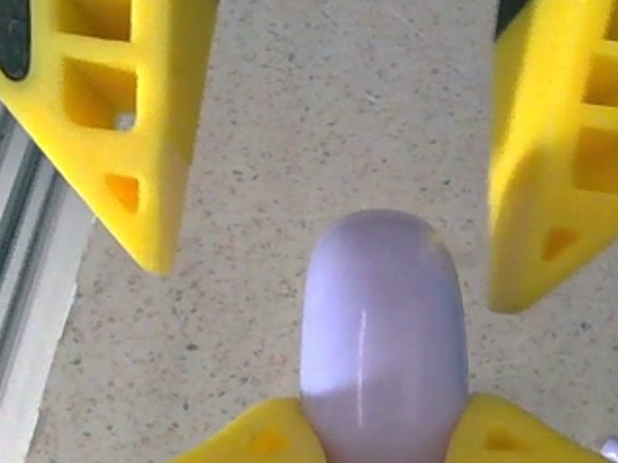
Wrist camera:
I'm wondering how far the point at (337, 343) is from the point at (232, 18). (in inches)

about 16.4 in

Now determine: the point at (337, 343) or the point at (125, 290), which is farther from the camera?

the point at (125, 290)

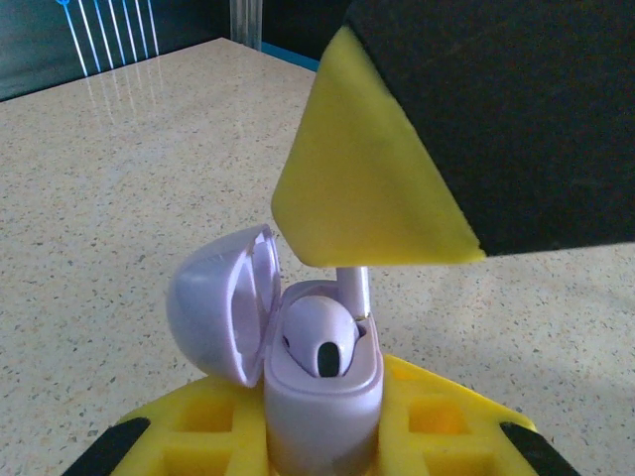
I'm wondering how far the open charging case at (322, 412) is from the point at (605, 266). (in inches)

about 14.9 in

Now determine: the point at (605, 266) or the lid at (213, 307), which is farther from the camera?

the point at (605, 266)

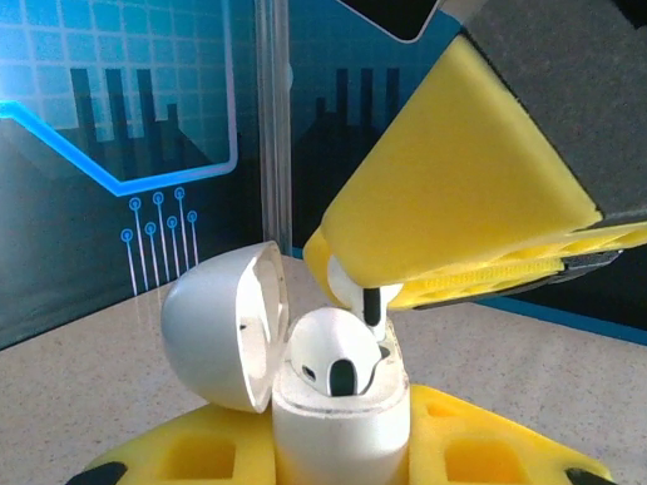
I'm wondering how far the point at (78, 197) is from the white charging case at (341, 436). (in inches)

about 24.0 in

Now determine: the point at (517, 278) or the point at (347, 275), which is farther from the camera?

the point at (517, 278)

